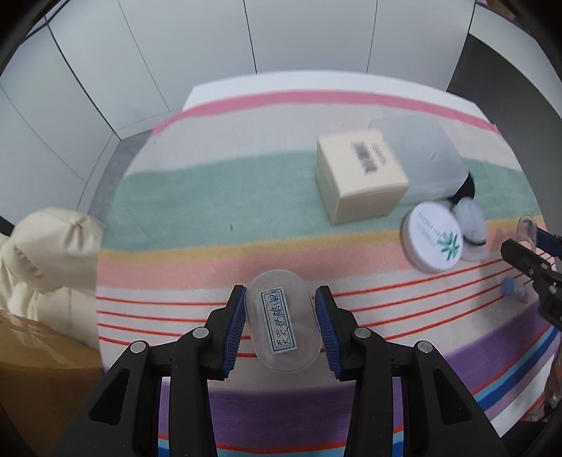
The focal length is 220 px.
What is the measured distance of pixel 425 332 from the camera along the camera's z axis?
12.7 centimetres

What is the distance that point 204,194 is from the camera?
186 millimetres

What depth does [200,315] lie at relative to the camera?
0.147 metres

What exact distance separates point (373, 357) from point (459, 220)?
0.524 feet

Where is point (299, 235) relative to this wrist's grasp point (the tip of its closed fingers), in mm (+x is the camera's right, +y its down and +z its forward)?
(16, -36, 34)

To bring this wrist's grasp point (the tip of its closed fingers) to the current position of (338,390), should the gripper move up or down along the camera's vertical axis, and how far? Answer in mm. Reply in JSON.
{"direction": "down", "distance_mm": 73}

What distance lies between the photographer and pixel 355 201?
0.443 feet

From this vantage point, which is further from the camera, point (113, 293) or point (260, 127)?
point (260, 127)

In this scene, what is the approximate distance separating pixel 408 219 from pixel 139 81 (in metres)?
1.233

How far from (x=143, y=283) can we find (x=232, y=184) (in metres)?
0.119

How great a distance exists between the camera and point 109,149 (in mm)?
909

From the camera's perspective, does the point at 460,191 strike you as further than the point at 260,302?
Yes

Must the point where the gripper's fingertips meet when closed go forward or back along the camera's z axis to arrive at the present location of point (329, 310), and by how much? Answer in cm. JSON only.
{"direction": "back", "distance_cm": 3.9}

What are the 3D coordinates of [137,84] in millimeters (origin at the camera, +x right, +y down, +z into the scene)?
(-714, -770, 714)

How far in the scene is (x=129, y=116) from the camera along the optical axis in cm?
89.2

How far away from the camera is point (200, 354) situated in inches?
2.66

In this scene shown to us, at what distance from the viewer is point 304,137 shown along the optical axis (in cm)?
20.3

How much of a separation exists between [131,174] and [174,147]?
5.9cm

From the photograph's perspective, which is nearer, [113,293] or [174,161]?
[113,293]

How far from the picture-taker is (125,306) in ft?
0.485

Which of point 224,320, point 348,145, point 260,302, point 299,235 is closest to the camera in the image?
point 224,320

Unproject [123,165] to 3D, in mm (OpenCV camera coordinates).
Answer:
(-855, -393, 916)

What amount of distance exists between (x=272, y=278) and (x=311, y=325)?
0.038 m

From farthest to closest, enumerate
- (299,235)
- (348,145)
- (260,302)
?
(299,235) > (348,145) > (260,302)

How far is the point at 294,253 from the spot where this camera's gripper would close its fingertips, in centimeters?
3.9

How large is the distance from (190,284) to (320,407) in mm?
135

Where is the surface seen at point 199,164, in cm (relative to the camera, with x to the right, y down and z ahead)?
(-8.0, -7.3, 20.1)
